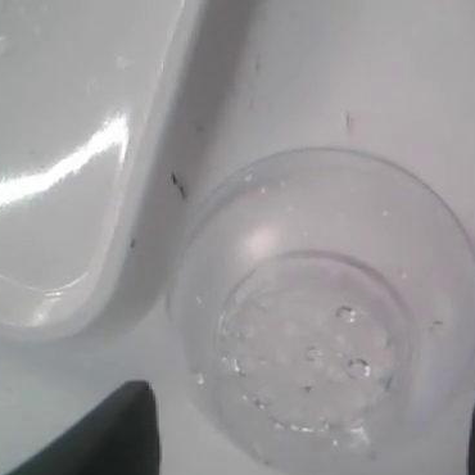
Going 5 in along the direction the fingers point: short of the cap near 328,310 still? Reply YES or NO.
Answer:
NO
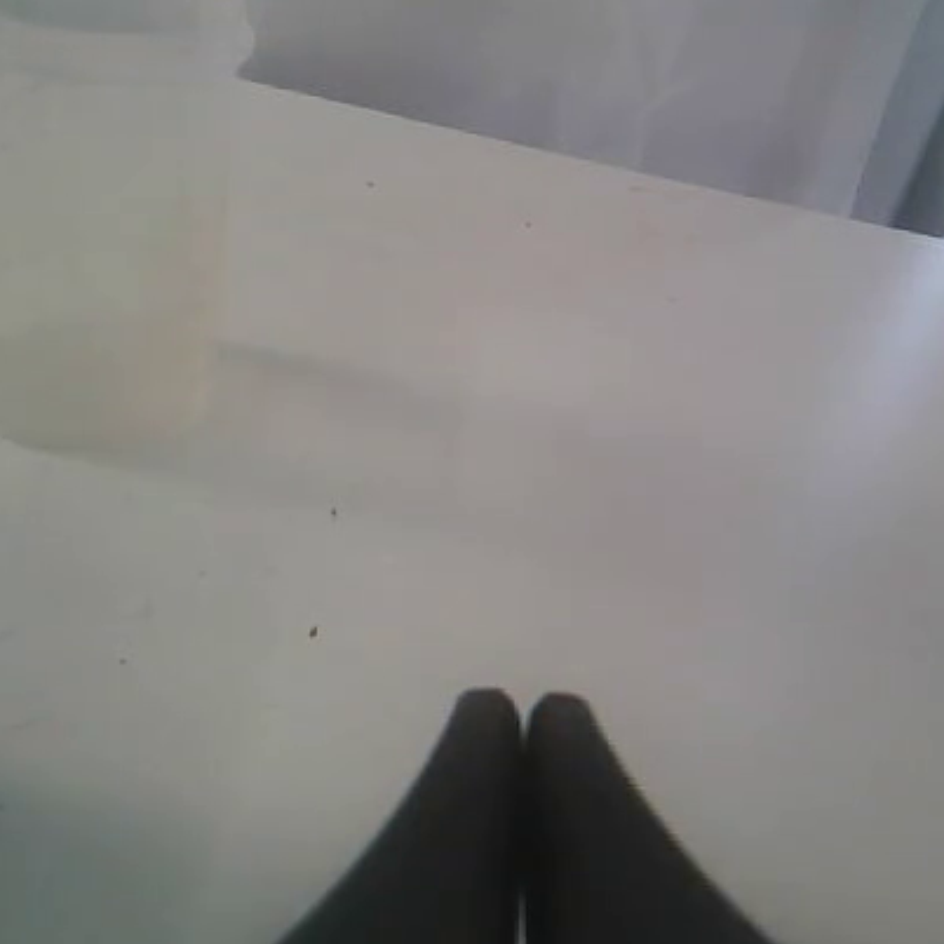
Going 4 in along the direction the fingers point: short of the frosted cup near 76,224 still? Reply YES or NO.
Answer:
YES
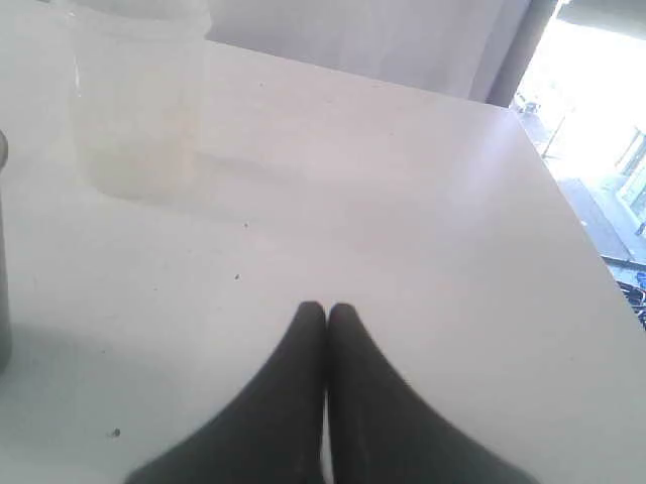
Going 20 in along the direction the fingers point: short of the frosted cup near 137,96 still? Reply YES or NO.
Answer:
NO
